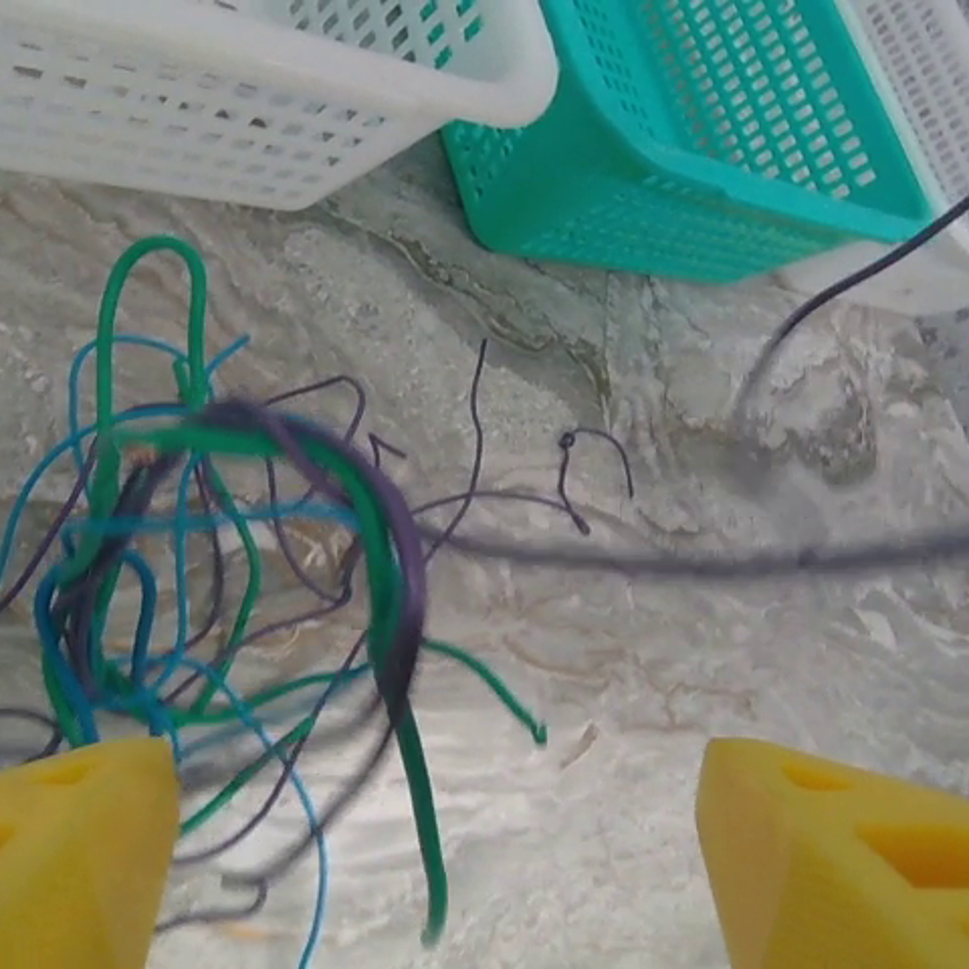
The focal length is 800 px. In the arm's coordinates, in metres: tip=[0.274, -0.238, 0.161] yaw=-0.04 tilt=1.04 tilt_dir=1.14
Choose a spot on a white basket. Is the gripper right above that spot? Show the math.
White basket: at (251, 101)
Where the gripper would land: (131, 840)
Offset right in the image ≈ -0.018 m (measured parallel to the ground, though from here the point appears right of the landing spot)
Offset up in the image ≈ 0.180 m
Image right, in the arm's axes = (cos(yaw), sin(yaw)) = (cos(-0.04), sin(-0.04)) = (0.999, -0.040)
Image up, in the arm's axes = (-sin(yaw), cos(yaw)) = (0.040, 0.999)
Move = offset right × image right + offset up × image up = -0.018 × (0.999, -0.040) + 0.180 × (0.040, 0.999) = (-0.011, 0.181) m
New position = tip + move = (0.274, -0.238) + (-0.011, 0.181) = (0.263, -0.057) m
Distance to move = √((-0.011)² + 0.181²) = 0.181 m
Lined up (within 0.02 m)? 0.181 ≥ 0.02, so no
